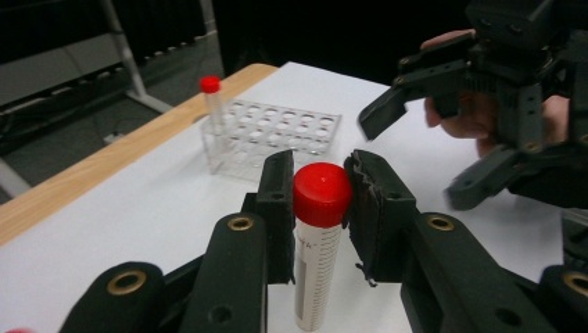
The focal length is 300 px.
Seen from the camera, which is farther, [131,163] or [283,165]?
[131,163]

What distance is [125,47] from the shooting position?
5.163 feet

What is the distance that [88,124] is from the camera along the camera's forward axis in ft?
5.308

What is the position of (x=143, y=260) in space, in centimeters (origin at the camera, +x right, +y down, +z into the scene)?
(-15.3, 9.5, 30.4)

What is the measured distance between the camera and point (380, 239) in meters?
0.076

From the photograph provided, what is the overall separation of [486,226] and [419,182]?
0.087 metres

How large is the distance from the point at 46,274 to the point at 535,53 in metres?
0.436

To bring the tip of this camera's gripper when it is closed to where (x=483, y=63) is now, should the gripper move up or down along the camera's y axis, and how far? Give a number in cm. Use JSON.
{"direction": "up", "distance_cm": 7.5}

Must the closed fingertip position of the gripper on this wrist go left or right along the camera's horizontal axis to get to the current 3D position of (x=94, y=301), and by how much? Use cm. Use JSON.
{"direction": "left", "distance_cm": 4.4}

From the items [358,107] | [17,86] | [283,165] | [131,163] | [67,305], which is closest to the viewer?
[283,165]

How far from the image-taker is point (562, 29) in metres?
0.163

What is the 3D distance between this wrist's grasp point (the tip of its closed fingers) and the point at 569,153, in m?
0.147

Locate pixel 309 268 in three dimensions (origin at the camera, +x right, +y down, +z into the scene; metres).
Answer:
(0.006, 0.038, 0.112)

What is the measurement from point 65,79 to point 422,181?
1.749m

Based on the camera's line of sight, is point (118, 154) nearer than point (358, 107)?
Yes

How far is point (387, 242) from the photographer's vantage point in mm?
76

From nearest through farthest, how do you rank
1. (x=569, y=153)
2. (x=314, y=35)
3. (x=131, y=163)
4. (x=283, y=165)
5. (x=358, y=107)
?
(x=283, y=165)
(x=569, y=153)
(x=131, y=163)
(x=358, y=107)
(x=314, y=35)

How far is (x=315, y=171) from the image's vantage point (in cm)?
9.9

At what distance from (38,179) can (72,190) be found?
1.209 m

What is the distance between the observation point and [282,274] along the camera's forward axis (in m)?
0.081

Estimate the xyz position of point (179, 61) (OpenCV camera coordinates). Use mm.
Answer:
(-851, -782, 2228)

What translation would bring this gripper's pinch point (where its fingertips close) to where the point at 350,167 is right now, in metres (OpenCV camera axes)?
(0.009, -0.007, -0.012)

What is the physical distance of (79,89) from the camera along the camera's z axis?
191.5cm

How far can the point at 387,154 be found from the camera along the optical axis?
1.387ft

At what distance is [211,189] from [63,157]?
143.8cm

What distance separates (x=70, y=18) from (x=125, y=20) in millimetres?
477
